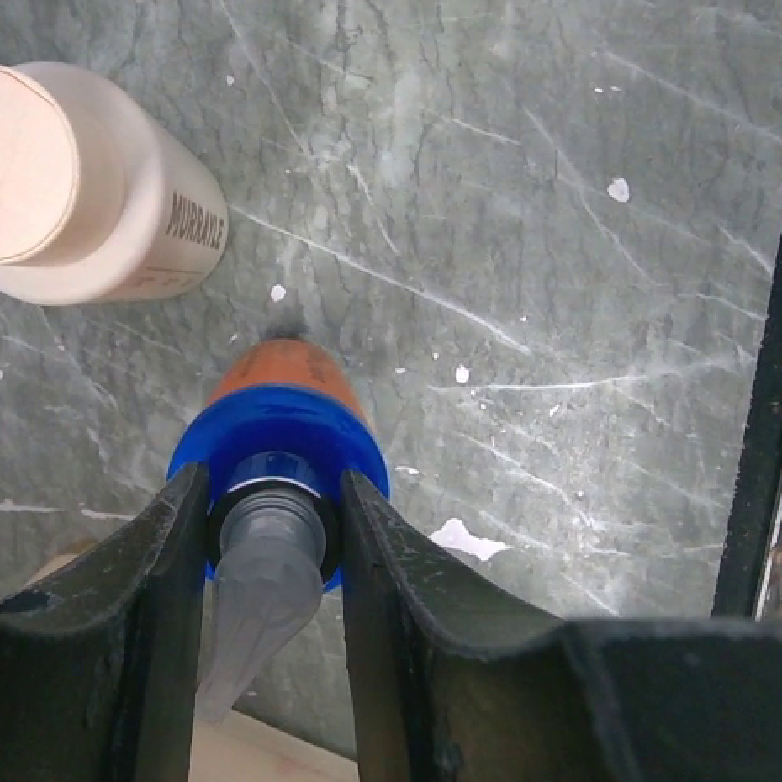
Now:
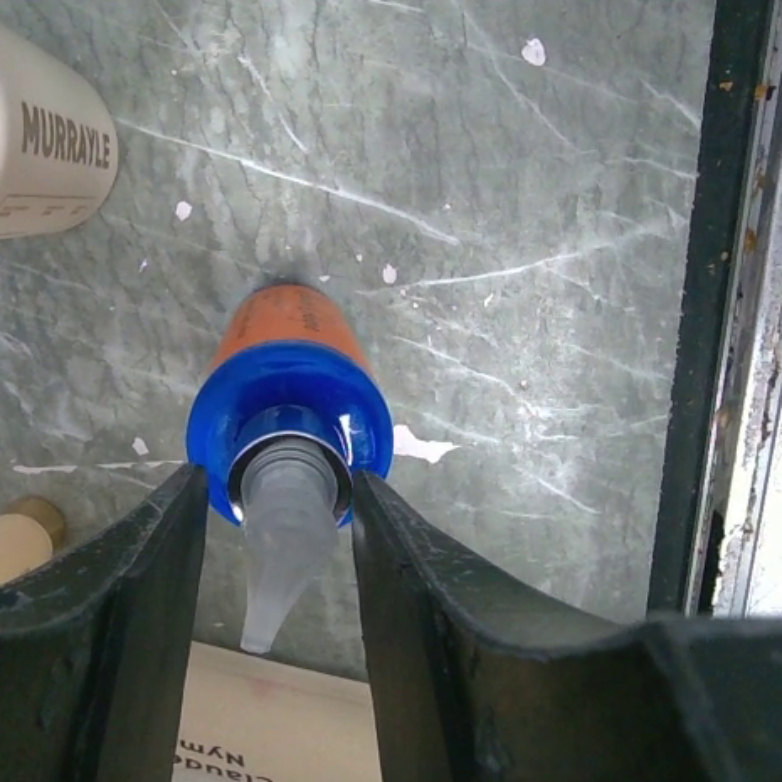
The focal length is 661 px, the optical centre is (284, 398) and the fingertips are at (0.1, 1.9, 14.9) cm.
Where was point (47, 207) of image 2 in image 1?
[167, 279]
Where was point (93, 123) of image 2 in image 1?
[214, 210]
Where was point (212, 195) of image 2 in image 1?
[306, 283]
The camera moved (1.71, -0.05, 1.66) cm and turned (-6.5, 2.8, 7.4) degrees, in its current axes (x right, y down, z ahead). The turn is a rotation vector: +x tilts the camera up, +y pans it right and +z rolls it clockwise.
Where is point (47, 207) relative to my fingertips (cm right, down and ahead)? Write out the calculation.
Same point in image 1: (167, 279)
Lens distortion: small
With the camera's turn undone = (167, 279) rotated by (6.5, -2.8, -7.4) degrees = (110, 217)
Disparity in x = 110 - 47 = 63 px
Pixels from centre = 110 - 284 = -174 px
Depth = (focal length * move right - pixels from centre * move ahead) / disparity = (661 * 1.71 - (-174) * 1.66) / 63 = (1130.31 - (-288.84)) / 63 = 1419.15 / 63 = 22.5 cm
Right of the camera = (x - centre x) * depth / focal length = (47 - 284) * 22.5 / 661 = -8.1 cm
Down from the camera = (y - centre y) * depth / focal length = (207 - 398) * 22.5 / 661 = -6.5 cm
Offset = (right, down, depth) - fingertips = (-8.1, -6.5, 22.5) - (0.1, 1.9, 14.9) = (-8.2, -8.4, 7.6) cm
Would the fingertips close on that exact spot? no
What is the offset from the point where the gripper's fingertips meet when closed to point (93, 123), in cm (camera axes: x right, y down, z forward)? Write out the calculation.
Same point in image 1: (214, 210)
Lens distortion: small
With the camera's turn undone = (214, 210) rotated by (6.5, -2.8, -7.4) degrees = (148, 138)
Disparity in x = 148 - 93 = 55 px
Pixels from centre = 148 - 284 = -136 px
Depth = (focal length * move right - pixels from centre * move ahead) / disparity = (661 * 1.71 - (-136) * 1.66) / 55 = (1130.31 - (-225.76)) / 55 = 1356.07 / 55 = 24.7 cm
Right of the camera = (x - centre x) * depth / focal length = (93 - 284) * 24.7 / 661 = -7.1 cm
Down from the camera = (y - centre y) * depth / focal length = (123 - 398) * 24.7 / 661 = -10.3 cm
Offset = (right, down, depth) - fingertips = (-7.1, -10.3, 24.7) - (0.1, 1.9, 14.9) = (-7.2, -12.2, 9.8) cm
Would the fingertips close on that exact spot? no
